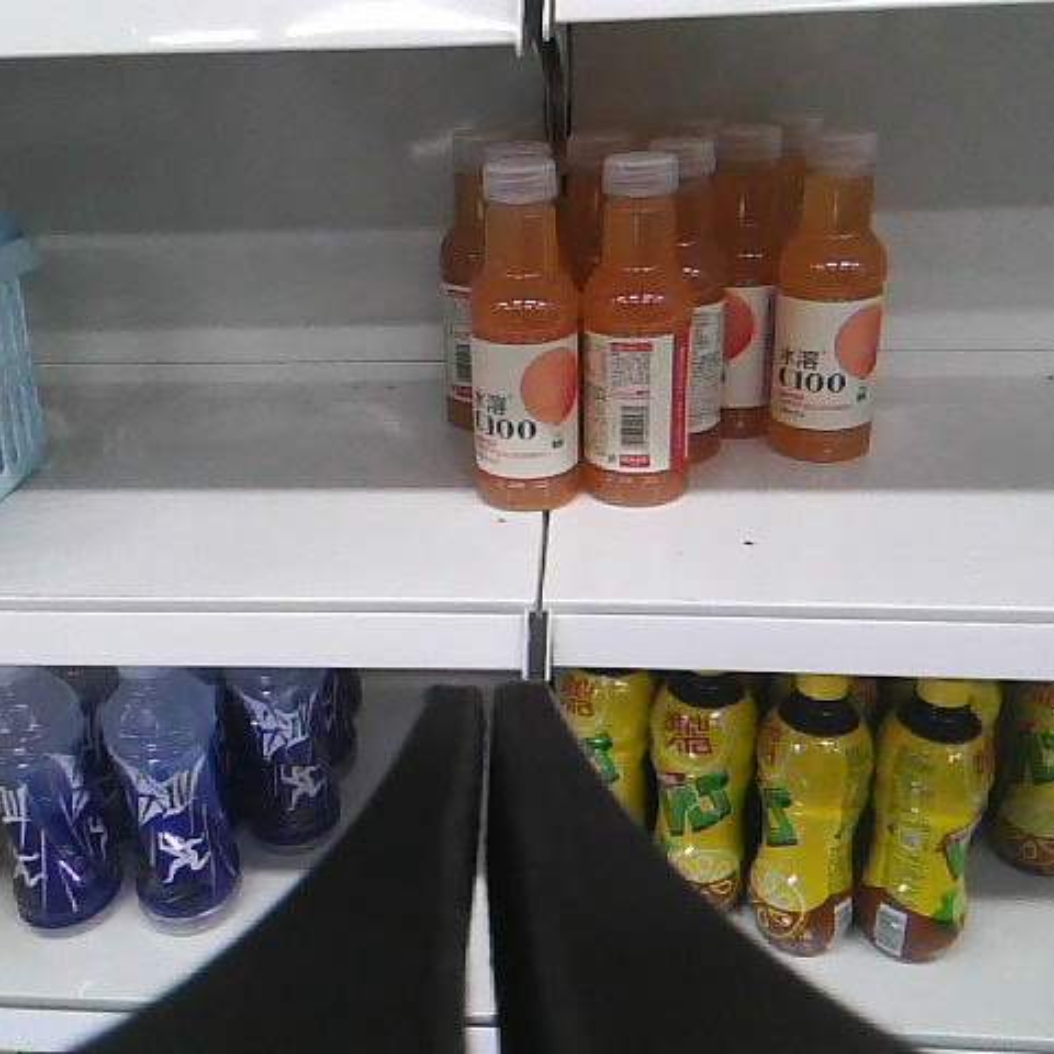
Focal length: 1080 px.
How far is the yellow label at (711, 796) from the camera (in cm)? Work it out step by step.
True size ≈ 5.4 cm
Edge pixels: (657, 794), (743, 798)
Size in the image = √((743 − 657)² + (798 − 794)²) = 86 px
Distance from the camera = focal length × true size ÷ size in the image = 1080 × 5.4 ÷ 86 = 67.8 cm
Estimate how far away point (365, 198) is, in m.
0.809
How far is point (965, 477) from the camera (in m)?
0.659
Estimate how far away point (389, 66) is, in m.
0.771
